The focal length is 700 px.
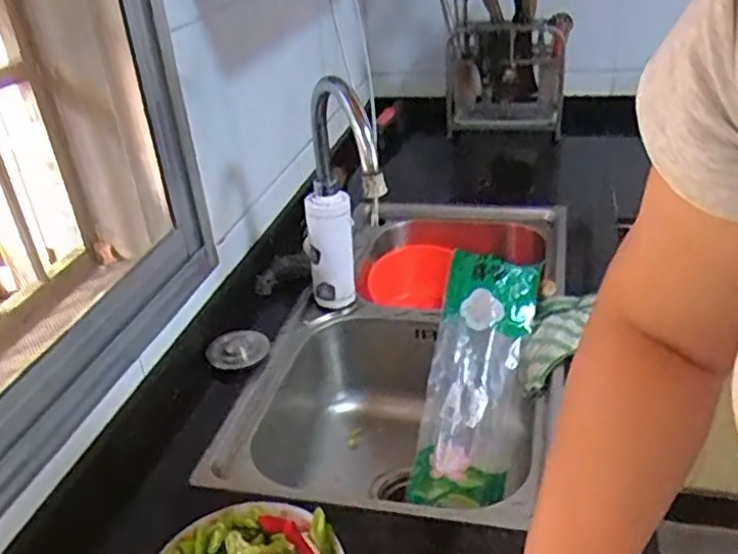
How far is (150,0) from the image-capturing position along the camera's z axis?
80.2cm

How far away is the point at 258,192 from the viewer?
115.8 centimetres

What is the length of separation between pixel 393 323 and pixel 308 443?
8.68 inches

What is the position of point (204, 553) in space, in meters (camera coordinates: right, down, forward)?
(-0.147, 0.248, 0.628)

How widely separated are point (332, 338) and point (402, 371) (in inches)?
4.59

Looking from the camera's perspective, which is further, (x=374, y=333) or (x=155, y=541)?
(x=374, y=333)

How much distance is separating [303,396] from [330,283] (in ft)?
0.611

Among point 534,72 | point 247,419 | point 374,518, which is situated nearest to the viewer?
point 374,518

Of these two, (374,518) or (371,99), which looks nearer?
(374,518)

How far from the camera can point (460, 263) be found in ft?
3.372

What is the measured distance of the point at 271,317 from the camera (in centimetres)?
106.5

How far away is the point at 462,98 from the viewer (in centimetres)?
155.1

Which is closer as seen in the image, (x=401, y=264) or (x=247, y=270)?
(x=247, y=270)

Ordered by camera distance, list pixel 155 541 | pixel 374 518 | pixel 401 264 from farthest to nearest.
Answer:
pixel 401 264, pixel 155 541, pixel 374 518

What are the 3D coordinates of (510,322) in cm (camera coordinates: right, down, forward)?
(19.4, 6.2, 96.0)

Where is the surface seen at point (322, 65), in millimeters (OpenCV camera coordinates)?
(-92, -416, 1378)

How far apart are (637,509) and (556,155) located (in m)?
1.307

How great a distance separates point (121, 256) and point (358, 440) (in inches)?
17.98

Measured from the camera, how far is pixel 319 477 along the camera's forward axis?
3.303ft

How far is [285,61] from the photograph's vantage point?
1.244m

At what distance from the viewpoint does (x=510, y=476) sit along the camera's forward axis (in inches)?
35.25

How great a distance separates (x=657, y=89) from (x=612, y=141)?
1.396 metres

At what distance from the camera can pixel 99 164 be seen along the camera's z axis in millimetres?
1081
